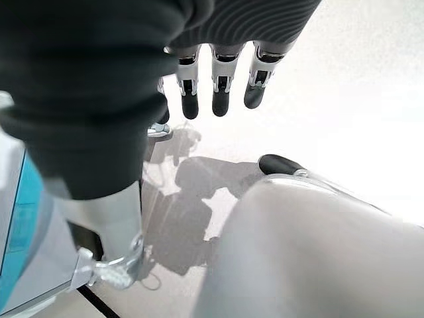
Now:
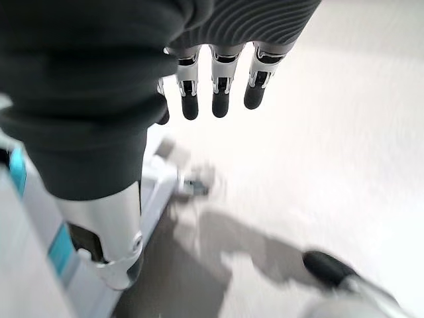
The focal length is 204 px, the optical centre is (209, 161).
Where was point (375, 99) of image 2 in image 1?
[310, 23]
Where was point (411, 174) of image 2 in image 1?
[342, 89]
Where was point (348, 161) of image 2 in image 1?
[291, 89]
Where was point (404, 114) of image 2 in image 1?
[335, 34]
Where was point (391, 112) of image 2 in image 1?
[324, 34]
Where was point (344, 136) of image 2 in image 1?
[285, 65]
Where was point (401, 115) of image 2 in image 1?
[332, 35]
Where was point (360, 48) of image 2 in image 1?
out of view
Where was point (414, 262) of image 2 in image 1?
[349, 163]
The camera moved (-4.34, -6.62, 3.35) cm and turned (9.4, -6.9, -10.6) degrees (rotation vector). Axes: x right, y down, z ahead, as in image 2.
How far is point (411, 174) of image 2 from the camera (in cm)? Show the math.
Match in image 1: (342, 89)
Lens distortion: small
Corrected for the turn = (342, 89) rotated by (-9.4, 6.9, 10.6) degrees = (383, 149)
Shift in x = 383 - 411 = -28 px
Pixels from centre = 383 - 209 = 174 px
Depth = (focal length * move right - pixels from centre * move ahead) / shift = (204 * (-4.34) - 174 * 3.35) / (-28) = (-885.36 - 582.9) / (-28) = -1468.26 / (-28) = 52.4 cm
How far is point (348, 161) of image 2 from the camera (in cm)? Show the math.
Match in image 1: (291, 89)
Lens distortion: small
Corrected for the turn = (291, 89) rotated by (-9.4, 6.9, 10.6) degrees = (327, 140)
Shift in x = 327 - 348 = -21 px
Pixels from centre = 327 - 209 = 118 px
Depth = (focal length * move right - pixels from centre * move ahead) / shift = (204 * (-4.34) - 118 * 3.35) / (-21) = (-885.36 - 395.3) / (-21) = -1280.66 / (-21) = 61.0 cm
